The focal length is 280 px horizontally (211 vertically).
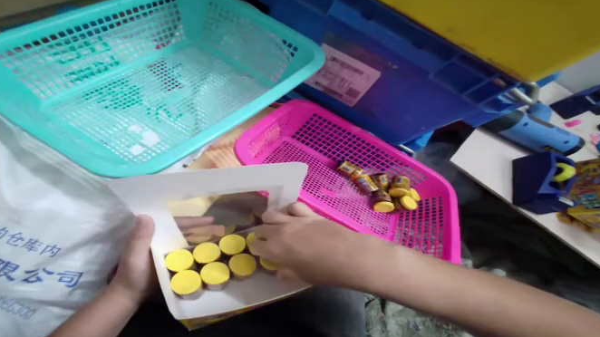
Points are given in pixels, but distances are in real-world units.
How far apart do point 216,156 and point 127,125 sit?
0.136 metres

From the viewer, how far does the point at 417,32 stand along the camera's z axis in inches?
14.36

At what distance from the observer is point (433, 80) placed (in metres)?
0.404

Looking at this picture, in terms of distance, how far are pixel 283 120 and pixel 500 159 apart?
0.497 meters

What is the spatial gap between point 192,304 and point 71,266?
14.5cm

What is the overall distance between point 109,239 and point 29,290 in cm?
9.5

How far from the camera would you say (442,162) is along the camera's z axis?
926 mm

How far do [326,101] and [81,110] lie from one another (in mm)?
405

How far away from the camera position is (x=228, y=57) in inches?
17.76

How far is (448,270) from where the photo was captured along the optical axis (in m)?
0.231

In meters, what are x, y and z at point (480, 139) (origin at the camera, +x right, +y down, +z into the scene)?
(0.386, -0.080, 0.707)

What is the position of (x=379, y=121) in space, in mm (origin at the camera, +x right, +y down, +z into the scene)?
(138, -112, 558)

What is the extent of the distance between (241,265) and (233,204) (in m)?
0.138

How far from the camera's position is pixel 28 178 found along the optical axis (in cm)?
25.0

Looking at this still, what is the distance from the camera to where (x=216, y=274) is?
297 millimetres

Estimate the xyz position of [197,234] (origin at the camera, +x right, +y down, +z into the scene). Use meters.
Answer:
(-0.124, 0.106, 0.322)

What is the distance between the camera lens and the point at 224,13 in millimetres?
410

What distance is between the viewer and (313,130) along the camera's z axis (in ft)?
1.793
